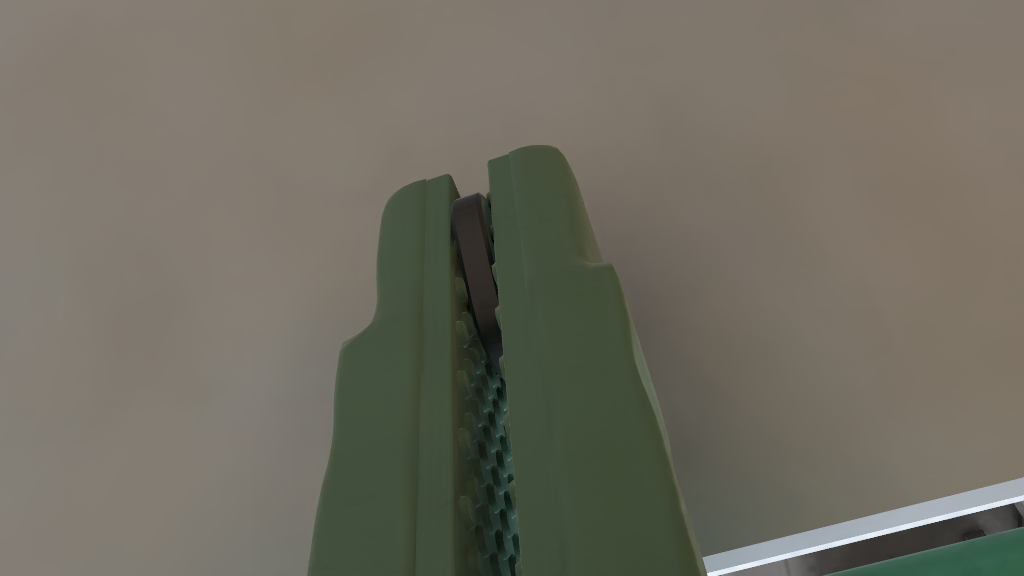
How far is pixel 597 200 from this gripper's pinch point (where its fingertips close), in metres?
0.019

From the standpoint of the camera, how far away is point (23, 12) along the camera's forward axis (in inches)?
7.72

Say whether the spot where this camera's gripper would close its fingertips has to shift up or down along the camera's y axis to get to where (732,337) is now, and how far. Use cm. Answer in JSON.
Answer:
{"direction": "down", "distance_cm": 2.7}

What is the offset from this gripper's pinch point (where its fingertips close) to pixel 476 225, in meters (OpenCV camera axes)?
(0.000, 0.012, -0.036)

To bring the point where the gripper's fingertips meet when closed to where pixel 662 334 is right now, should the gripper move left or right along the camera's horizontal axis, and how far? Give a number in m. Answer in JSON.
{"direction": "right", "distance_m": 0.027}

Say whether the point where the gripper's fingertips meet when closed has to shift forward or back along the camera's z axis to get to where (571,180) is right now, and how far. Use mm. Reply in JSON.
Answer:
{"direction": "back", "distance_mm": 30}

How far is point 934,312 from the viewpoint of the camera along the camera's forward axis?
5.03 inches

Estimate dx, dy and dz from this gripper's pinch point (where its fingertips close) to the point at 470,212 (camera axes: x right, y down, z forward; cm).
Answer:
(-0.1, 1.0, -3.5)

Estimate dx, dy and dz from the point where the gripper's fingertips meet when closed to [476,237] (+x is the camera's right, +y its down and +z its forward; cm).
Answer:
(0.0, 1.3, -3.6)

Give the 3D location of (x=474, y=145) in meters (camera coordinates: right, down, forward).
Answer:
(-0.007, -0.025, 0.156)

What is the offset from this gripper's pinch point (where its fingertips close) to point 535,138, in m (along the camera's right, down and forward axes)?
(0.008, -0.006, 0.009)

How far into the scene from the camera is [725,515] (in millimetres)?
125

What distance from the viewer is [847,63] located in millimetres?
145

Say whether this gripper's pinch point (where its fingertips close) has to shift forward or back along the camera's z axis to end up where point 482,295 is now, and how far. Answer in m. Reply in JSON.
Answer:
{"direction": "back", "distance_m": 0.039}

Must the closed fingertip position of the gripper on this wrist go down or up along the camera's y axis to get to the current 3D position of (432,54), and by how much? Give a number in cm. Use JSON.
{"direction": "up", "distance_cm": 2.4}

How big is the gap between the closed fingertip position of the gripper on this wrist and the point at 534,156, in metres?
0.027

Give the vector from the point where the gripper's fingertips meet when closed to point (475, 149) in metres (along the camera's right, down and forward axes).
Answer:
(-0.003, -0.005, 0.011)

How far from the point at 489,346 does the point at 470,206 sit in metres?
0.018
